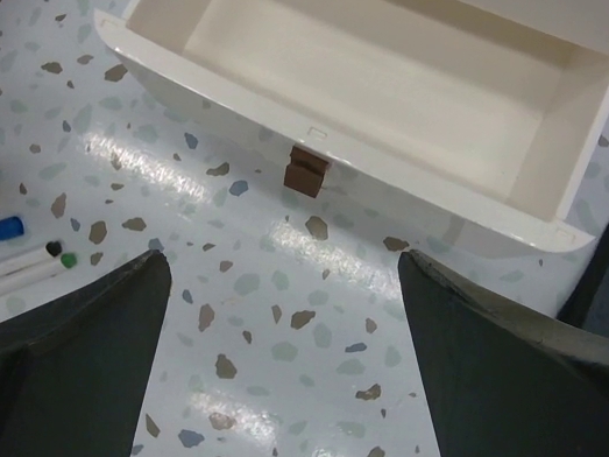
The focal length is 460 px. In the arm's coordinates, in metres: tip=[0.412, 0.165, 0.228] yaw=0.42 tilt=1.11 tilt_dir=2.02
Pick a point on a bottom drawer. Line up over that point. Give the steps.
Bottom drawer: pixel (475, 111)
Going straight down, the gripper lands at: (297, 292)
Error right in the image ≈ 0.114 m
Error up in the image ≈ 0.107 m
Image right, in the arm's axes = (cos(yaw), sin(yaw)) = (cos(0.42), sin(0.42)) = (0.913, 0.408)
Image up, in the arm's axes = (-sin(yaw), cos(yaw)) = (-0.408, 0.913)
Move = error right × image right + error up × image up = 0.114 × (0.913, 0.408) + 0.107 × (-0.408, 0.913) = (0.060, 0.144) m
Goal = tip + move = (0.412, 0.165) + (0.060, 0.144) = (0.472, 0.309) m
Length of the move = √(0.060² + 0.144²) = 0.156 m
Lined up before the move (within 0.02 m)? 0.156 ≥ 0.02, so no
